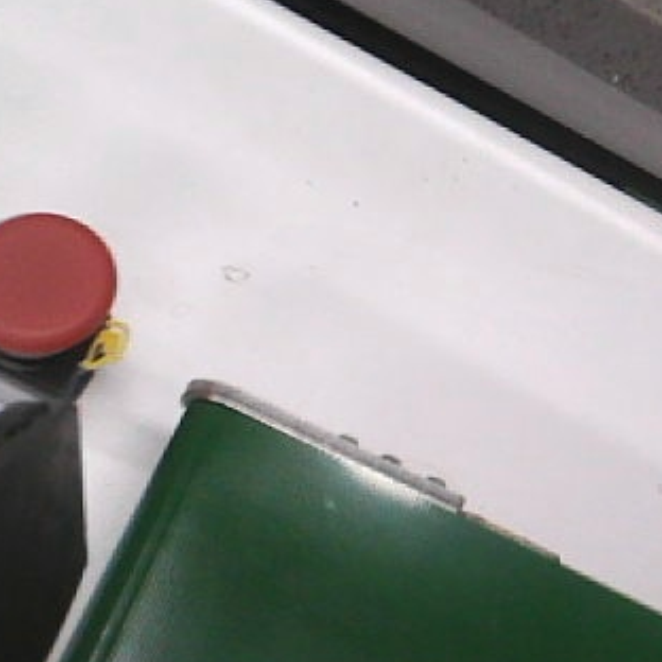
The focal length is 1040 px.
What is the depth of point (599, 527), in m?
0.37
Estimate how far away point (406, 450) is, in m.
0.36
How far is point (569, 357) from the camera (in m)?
0.40
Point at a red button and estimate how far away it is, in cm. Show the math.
Pixel: (37, 279)
Edge pixels: (6, 221), (68, 346)
Size in pixels = sqrt((68 - 6)**2 + (346 - 221)**2) = 140 px
Actual size ~ 3.7 cm
Depth = focal length * actual size / size in pixels = 1040 * 3.7 / 140 = 27.5 cm
